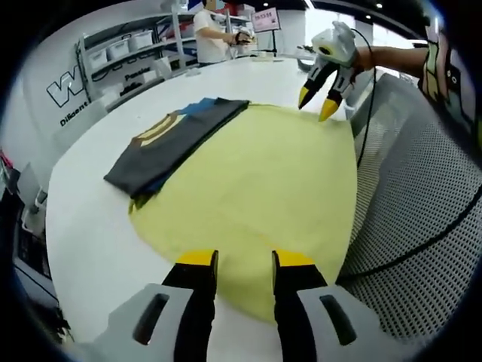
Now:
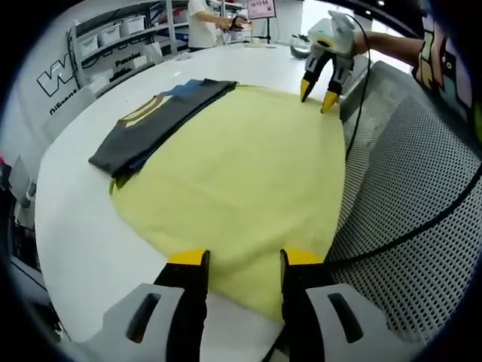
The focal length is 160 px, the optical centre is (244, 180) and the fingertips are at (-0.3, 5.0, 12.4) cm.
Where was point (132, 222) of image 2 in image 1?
[152, 242]
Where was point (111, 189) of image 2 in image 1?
[130, 210]
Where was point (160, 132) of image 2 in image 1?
[177, 153]
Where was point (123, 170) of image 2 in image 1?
[142, 192]
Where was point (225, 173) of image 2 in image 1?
[244, 197]
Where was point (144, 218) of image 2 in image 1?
[164, 239]
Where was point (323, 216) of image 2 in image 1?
[335, 234]
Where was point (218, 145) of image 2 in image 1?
[236, 169]
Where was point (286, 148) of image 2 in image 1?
[301, 169]
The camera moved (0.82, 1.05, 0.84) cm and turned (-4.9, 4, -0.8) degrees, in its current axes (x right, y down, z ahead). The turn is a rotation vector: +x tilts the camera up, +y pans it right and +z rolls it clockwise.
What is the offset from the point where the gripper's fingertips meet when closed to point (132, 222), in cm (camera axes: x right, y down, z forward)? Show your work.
Match in image 1: (152, 242)
Lens distortion: too large to triangulate
Depth by eye: about 13.6 cm
Right of the camera: about -11.9 cm
Down from the camera: about 4.4 cm
Offset = (right, down, depth) - fingertips = (-11.9, 4.4, 13.6) - (-0.3, 5.0, 12.4) = (-11.6, -0.6, 1.2) cm
Is that point where the fingertips would close? no
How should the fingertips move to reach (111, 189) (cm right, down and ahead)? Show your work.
Match in image 1: (130, 210)
Lens distortion: too large to triangulate
Depth by eye: about 15.2 cm
Right of the camera: about -17.1 cm
Down from the camera: about 1.2 cm
Offset = (right, down, depth) - fingertips = (-17.1, 1.2, 15.2) - (-0.3, 5.0, 12.4) = (-16.8, -3.8, 2.8) cm
Is that point where the fingertips would close? no
